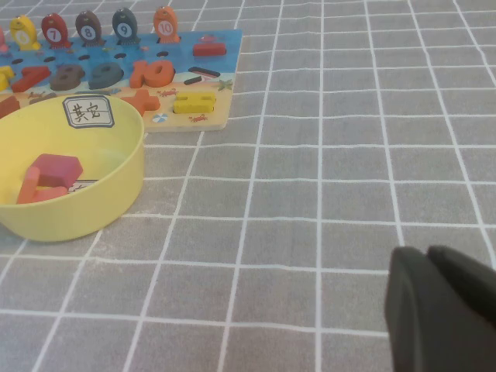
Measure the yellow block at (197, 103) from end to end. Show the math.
True span ≈ 3.5 cm
Opposite edges: (173, 103), (214, 103)
Span in pixels = 214 - 173 = 41 px
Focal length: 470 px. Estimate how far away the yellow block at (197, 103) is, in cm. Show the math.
Depth = focal length * true span / span in pixels = 470 * 3.5 / 41 = 40.1 cm
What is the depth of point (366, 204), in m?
0.306
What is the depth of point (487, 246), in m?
0.273
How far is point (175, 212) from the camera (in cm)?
31.8
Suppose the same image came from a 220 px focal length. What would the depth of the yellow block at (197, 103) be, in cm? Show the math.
Depth = focal length * true span / span in pixels = 220 * 3.5 / 41 = 18.8 cm
